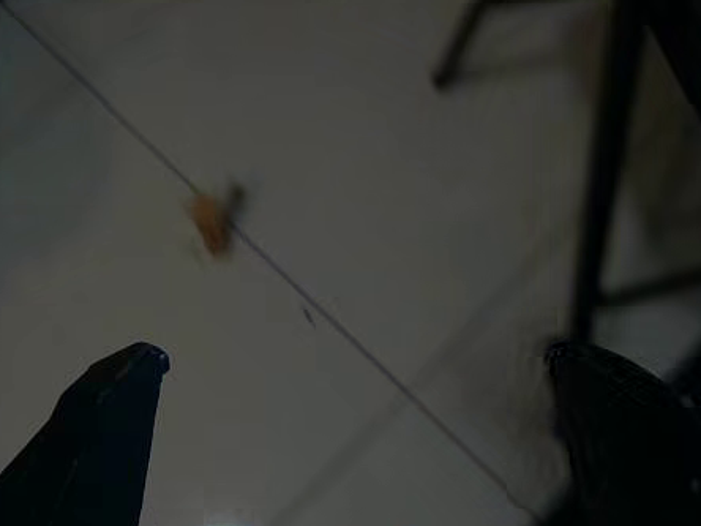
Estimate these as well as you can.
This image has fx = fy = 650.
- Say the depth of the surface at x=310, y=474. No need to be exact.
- 70 centimeters
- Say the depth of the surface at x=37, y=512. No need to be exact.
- 7 centimeters
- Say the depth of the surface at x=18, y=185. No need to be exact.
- 80 centimeters
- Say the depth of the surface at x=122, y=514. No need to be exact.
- 8 centimeters
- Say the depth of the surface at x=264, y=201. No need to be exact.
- 80 centimeters
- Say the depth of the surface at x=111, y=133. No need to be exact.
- 82 centimeters
